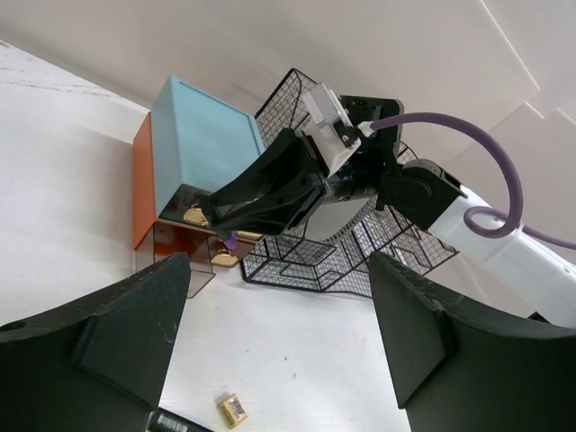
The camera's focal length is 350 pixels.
The photo places the spot at x=518, y=114 at a depth of 932 mm.
From the spot at x=218, y=94 to the spot at x=66, y=152 it is 331 mm.
The segment joining the spot at x=134, y=168 and the spot at x=518, y=114 has a length of 959 mm.
In this image, the depth of the spot at x=66, y=152 is roughly 506 mm.
